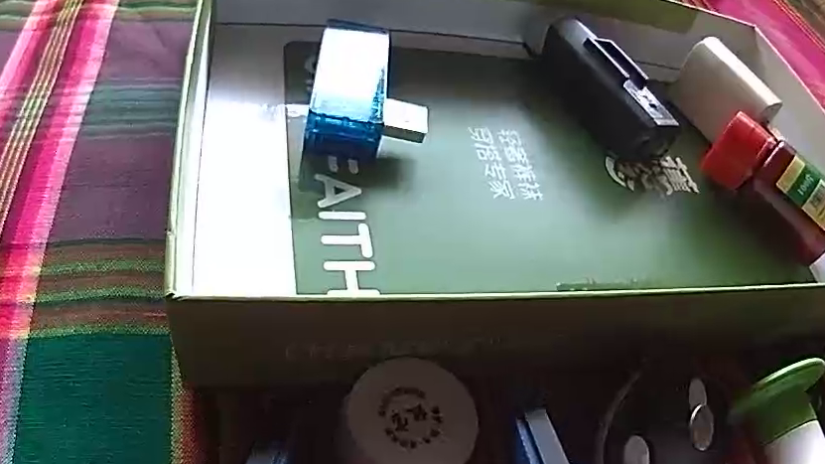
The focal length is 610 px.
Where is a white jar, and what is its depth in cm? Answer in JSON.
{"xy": [408, 427], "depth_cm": 11.5}
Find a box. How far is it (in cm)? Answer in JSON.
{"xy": [502, 328], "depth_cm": 12.4}
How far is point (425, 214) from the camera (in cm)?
17.0
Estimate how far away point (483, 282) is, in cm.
16.0
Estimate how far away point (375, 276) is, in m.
0.153
